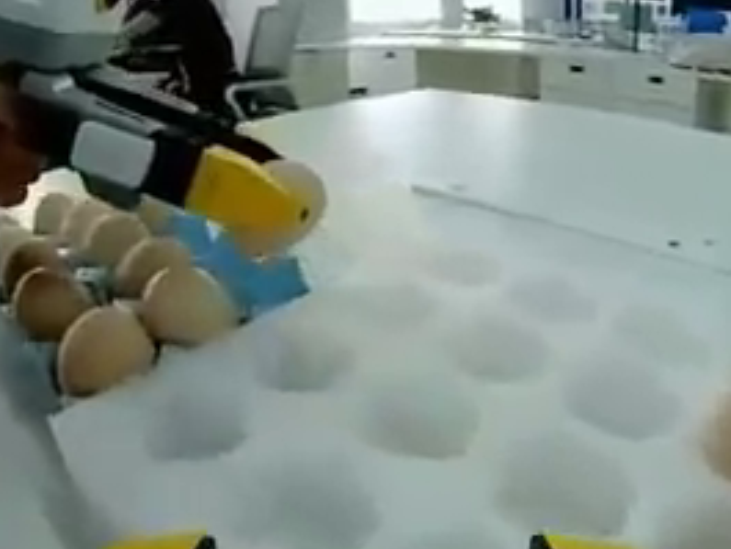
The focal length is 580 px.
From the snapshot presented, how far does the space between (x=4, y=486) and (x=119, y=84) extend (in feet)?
0.62

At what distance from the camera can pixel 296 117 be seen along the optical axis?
0.90 metres

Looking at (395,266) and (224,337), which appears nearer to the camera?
(224,337)

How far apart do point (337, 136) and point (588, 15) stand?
20.058 ft

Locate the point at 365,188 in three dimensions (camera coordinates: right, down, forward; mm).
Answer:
(0, -77, 525)

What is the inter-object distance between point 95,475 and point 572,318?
7.56 inches

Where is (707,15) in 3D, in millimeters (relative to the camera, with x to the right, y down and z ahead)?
(1977, -1497, 2711)

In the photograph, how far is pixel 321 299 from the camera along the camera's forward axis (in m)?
0.25

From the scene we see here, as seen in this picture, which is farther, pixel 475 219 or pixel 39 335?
pixel 475 219

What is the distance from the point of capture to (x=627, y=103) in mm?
2353

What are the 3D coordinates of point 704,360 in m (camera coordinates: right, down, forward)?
(0.133, 0.034, 0.199)

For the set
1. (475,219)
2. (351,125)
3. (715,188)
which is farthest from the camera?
(351,125)

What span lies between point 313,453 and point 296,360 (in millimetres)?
51

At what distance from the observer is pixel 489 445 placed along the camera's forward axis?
0.17 meters

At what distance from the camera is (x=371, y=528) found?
14.3cm

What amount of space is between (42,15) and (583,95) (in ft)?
8.76

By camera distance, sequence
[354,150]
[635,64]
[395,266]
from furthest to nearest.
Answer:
[635,64] > [354,150] > [395,266]

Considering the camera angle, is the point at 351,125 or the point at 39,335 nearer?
the point at 39,335

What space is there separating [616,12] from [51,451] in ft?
20.89

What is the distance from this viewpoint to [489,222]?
17.21 inches

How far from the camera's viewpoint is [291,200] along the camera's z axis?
23.1cm

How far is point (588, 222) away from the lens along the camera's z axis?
42.9 centimetres

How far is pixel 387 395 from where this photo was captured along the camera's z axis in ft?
0.64
